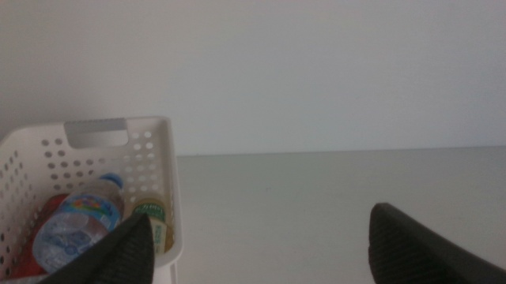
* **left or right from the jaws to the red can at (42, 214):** Left.
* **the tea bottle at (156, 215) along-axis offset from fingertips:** 28.7 cm.
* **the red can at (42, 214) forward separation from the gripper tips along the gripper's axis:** 28.4 cm.
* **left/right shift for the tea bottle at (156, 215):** Left by 12.4 cm.
